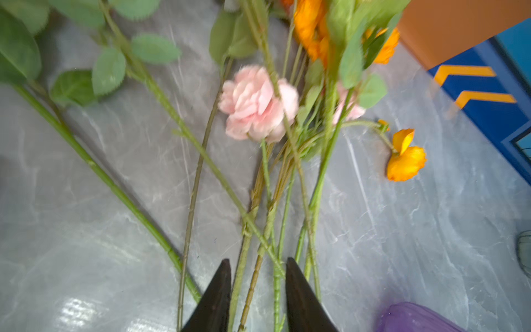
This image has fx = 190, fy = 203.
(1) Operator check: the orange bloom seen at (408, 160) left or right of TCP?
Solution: Right
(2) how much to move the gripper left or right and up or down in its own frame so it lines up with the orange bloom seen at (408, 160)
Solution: 21.5 centimetres to the right, 2.8 centimetres down
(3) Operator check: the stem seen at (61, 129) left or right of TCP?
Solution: Left
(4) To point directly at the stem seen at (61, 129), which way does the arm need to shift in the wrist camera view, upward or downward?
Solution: Up
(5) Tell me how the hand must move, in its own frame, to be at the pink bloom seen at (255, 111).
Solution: 0.1 centimetres to the left, 5.3 centimetres up, 10.0 centimetres forward
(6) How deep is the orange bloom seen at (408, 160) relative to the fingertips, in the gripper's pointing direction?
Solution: 17.2 centimetres
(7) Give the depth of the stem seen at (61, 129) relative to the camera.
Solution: 13.8 centimetres
